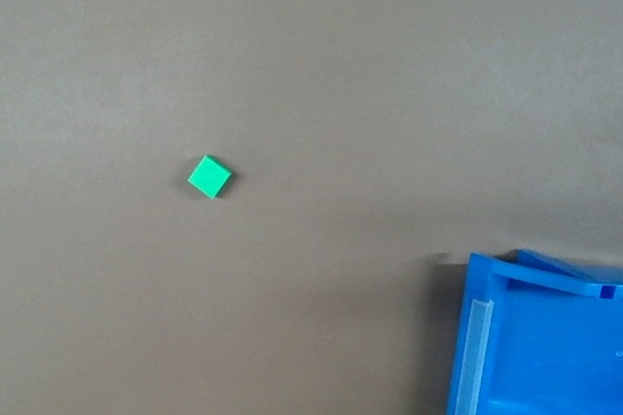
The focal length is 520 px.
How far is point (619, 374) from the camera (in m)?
0.625
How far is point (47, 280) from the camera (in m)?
0.627
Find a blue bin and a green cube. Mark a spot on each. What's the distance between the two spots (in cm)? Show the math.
Blue bin: at (555, 411), depth ≈ 63.9 cm
Green cube: at (209, 177), depth ≈ 55.6 cm
Difference across the image ≈ 50.7 cm
Depth difference = 63.9 - 55.6 = 8.3 cm
Total distance = √(difference across the image² + depth difference²) = √(50.7² + 8.3²) = 51.4 cm
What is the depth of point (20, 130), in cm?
58.8
